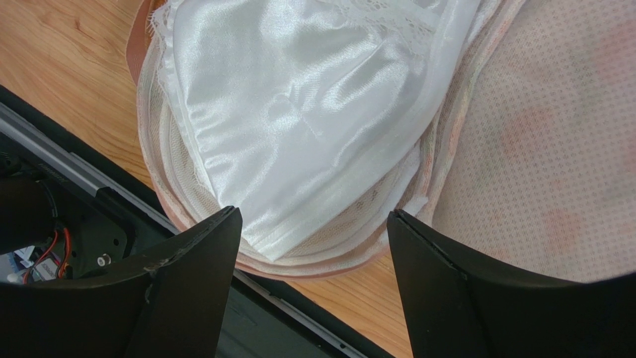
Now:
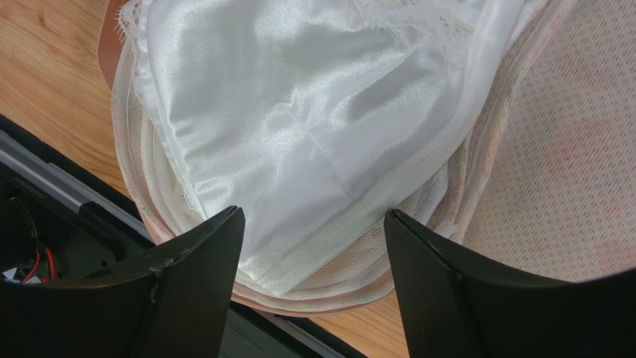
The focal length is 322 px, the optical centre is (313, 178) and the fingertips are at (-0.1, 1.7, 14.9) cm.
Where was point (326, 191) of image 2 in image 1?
[315, 166]
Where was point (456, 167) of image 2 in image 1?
[426, 147]
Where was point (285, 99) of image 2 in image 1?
[284, 90]
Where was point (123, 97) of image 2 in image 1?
[147, 85]
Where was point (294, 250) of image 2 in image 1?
[288, 218]
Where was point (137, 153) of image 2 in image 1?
[156, 134]
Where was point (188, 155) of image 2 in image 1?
[200, 135]
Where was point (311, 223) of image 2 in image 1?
[303, 193]
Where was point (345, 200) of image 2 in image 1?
[331, 172]
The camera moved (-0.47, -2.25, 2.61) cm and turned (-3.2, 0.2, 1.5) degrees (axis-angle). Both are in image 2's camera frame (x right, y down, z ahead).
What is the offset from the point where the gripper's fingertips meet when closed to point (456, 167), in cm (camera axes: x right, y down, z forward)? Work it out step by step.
Same point in image 1: (426, 147)
Lens distortion: small
Corrected for the turn = (426, 147) rotated by (3.2, -0.2, -1.5) degrees = (424, 126)
Parallax in y = 126 - 167 = -41 px
Pixels from centre = 126 - 178 = -52 px
Depth = (focal length · move down - pixels from centre · move ahead) / parallax = (322 · (-2.25) - (-52) · 2.61) / (-41) = (-724.5 - (-135.72)) / (-41) = -588.78 / (-41) = 14.4 cm
Right of the camera = (x - centre x) · depth / focal length = (456 - 313) · 14.4 / 322 = 6.4 cm
Down from the camera = (y - centre y) · depth / focal length = (167 - 178) · 14.4 / 322 = -0.5 cm
Offset = (right, down, depth) - fingertips = (6.4, -0.5, 14.4) - (-0.1, 1.7, 14.9) = (6.5, -2.2, -0.5) cm
Between the fingers? no
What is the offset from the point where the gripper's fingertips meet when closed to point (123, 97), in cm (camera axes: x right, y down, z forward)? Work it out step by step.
Same point in image 1: (147, 85)
Lens distortion: small
Corrected for the turn = (147, 85) rotated by (3.2, -0.2, -1.5) degrees = (140, 70)
Parallax in y = 70 - 97 = -27 px
Pixels from centre = 70 - 178 = -108 px
Depth = (focal length · move down - pixels from centre · move ahead) / parallax = (322 · (-2.25) - (-108) · 2.61) / (-27) = (-724.5 - (-281.88)) / (-27) = -442.62 / (-27) = 16.4 cm
Right of the camera = (x - centre x) · depth / focal length = (123 - 313) · 16.4 / 322 = -9.7 cm
Down from the camera = (y - centre y) · depth / focal length = (97 - 178) · 16.4 / 322 = -4.1 cm
Offset = (right, down, depth) - fingertips = (-9.7, -4.1, 16.4) - (-0.1, 1.7, 14.9) = (-9.6, -5.8, 1.5) cm
Between the fingers? no
